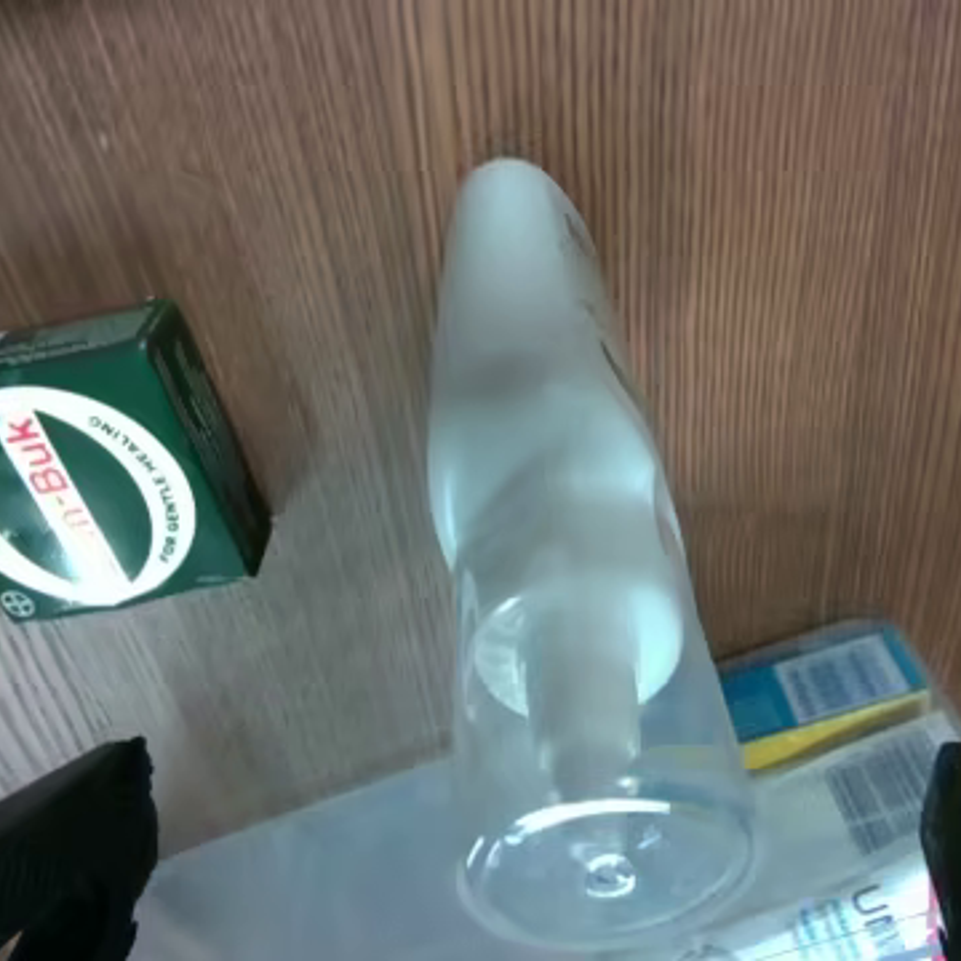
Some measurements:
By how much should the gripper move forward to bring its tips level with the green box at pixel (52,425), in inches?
3.7 inches more.
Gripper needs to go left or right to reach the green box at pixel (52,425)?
That's left.
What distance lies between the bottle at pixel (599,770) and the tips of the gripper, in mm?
15 millimetres in a straight line.
